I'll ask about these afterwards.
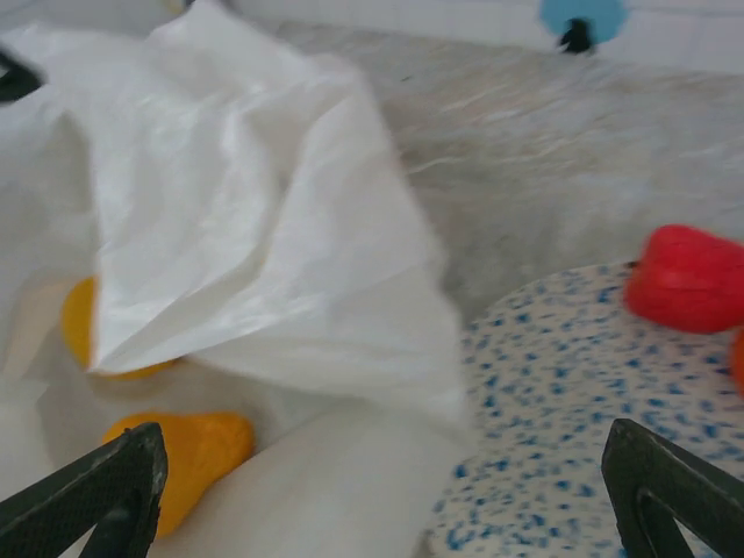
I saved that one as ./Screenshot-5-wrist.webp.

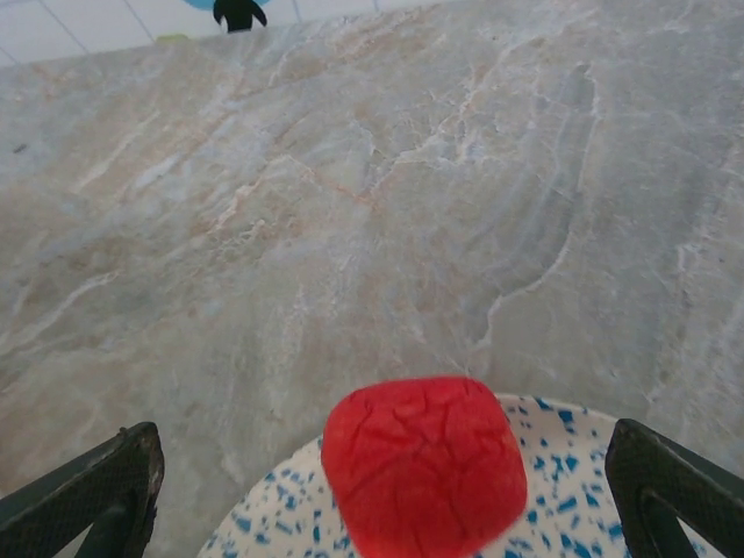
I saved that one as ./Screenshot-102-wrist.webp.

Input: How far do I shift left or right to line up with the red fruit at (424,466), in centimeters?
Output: Right 1.1 cm.
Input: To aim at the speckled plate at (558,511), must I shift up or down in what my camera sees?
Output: Down.
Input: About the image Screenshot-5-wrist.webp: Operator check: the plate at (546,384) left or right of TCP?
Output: Right.
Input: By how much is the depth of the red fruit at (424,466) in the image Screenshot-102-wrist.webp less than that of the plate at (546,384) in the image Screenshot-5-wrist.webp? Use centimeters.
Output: 14.4 cm.
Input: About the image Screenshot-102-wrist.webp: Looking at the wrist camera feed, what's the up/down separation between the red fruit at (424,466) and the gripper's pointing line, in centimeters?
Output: Down 2.7 cm.
